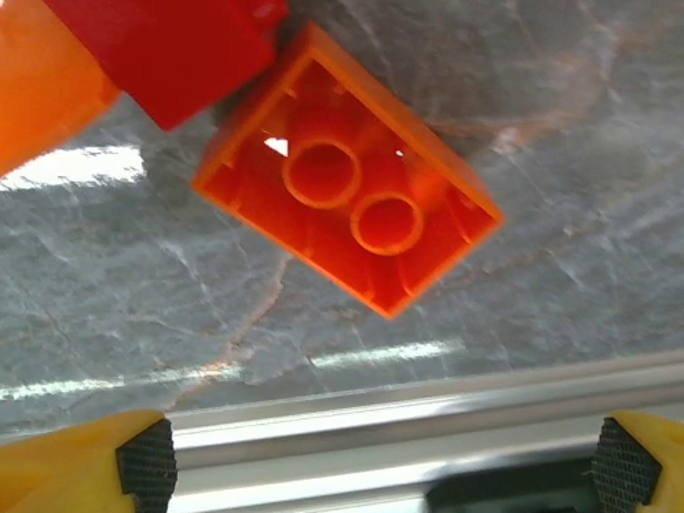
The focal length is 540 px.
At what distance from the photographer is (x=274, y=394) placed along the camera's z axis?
156 millimetres

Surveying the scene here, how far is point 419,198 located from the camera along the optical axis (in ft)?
0.364

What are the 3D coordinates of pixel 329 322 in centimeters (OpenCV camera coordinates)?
(-0.3, 1.7, 14.2)

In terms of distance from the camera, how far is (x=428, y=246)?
10.8 centimetres

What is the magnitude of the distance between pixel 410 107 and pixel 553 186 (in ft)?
0.133

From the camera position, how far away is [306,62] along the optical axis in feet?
0.271

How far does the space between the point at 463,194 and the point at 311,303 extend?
5.2 cm

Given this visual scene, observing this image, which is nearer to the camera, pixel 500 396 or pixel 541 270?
pixel 541 270

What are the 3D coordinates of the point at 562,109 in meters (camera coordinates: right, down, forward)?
(0.048, -0.032, 0.111)

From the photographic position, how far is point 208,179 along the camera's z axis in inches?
3.60

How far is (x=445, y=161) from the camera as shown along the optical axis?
96 mm

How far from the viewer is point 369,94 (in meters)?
0.087

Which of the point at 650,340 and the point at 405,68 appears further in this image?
the point at 650,340

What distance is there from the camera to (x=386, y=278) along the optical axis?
11.3 centimetres

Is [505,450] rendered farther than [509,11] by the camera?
Yes

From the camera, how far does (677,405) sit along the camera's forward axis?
6.92 inches

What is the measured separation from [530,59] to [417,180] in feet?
0.110

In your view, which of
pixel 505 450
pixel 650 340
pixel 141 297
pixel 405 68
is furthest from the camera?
pixel 505 450

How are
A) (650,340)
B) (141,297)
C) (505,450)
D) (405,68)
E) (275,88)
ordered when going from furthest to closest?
(505,450) > (650,340) > (141,297) > (405,68) > (275,88)

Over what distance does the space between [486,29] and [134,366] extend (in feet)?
0.390

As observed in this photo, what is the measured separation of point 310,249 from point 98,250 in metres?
0.053

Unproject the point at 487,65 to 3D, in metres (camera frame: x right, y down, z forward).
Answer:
(0.029, -0.039, 0.105)

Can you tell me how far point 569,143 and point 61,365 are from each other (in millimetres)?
136
